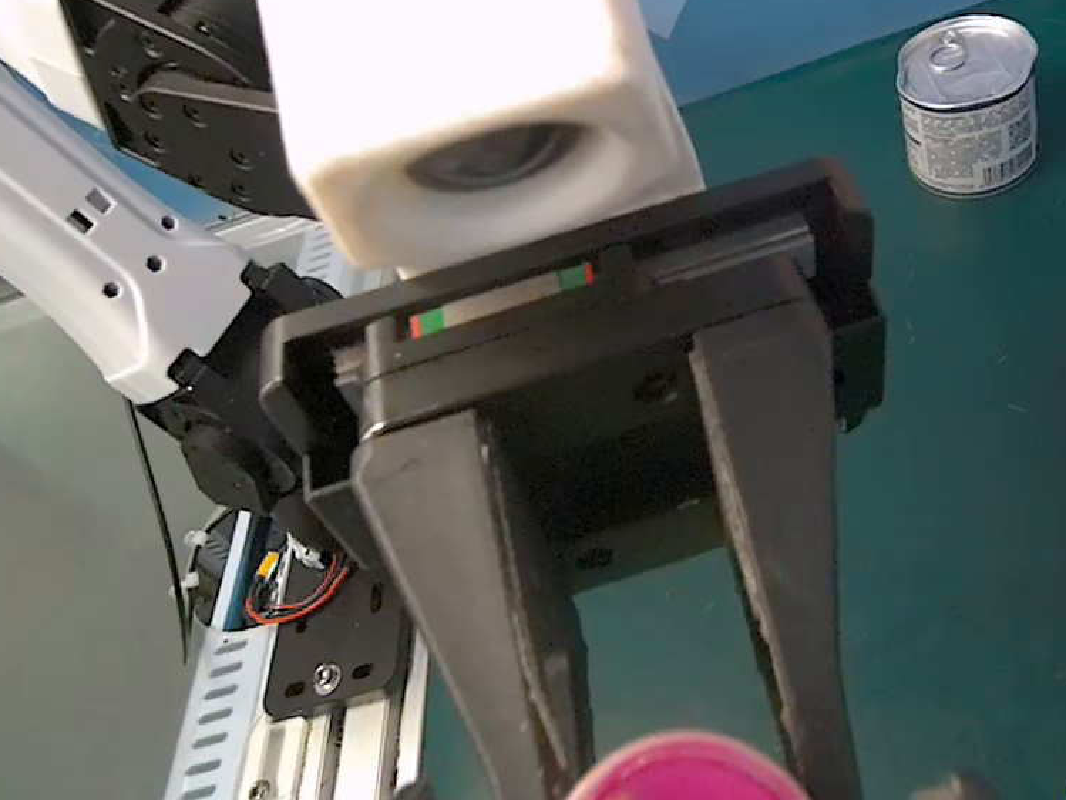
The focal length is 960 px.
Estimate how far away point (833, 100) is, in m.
0.649
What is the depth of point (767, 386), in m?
0.144
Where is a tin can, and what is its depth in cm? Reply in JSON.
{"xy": [965, 67], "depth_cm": 53.0}
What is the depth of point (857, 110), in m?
0.631
